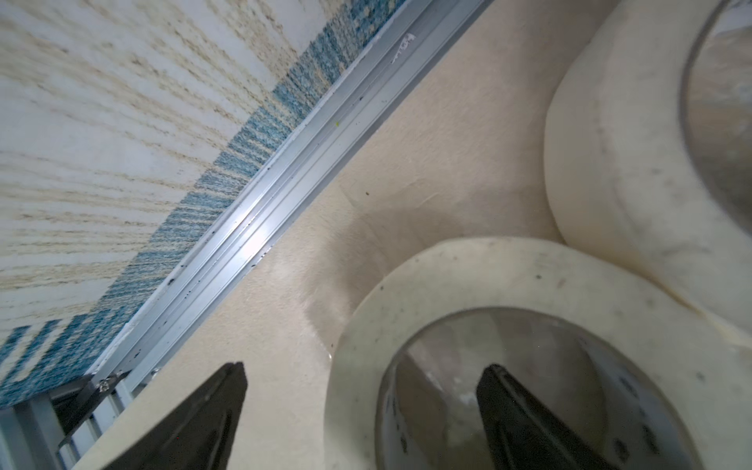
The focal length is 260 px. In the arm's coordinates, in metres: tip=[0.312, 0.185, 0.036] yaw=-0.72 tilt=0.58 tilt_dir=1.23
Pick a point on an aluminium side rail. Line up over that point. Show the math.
Aluminium side rail: at (264, 228)
Where the gripper would land: (376, 353)
Offset right in the image ≈ -0.093 m
Offset up in the image ≈ 0.058 m
Image right, in the arm's axes = (cos(yaw), sin(yaw)) = (cos(-0.72), sin(-0.72)) = (0.752, -0.659)
Image up, in the arm's axes = (-sin(yaw), cos(yaw)) = (0.659, 0.752)
Move = offset right × image right + offset up × image up = -0.093 × (0.752, -0.659) + 0.058 × (0.659, 0.752) = (-0.032, 0.105) m
New position = tip + move = (0.312, 0.185) + (-0.032, 0.105) = (0.280, 0.290) m
Distance to move = √((-0.032)² + 0.105²) = 0.110 m
Lined up before the move (within 0.02 m)? 0.110 ≥ 0.02, so no
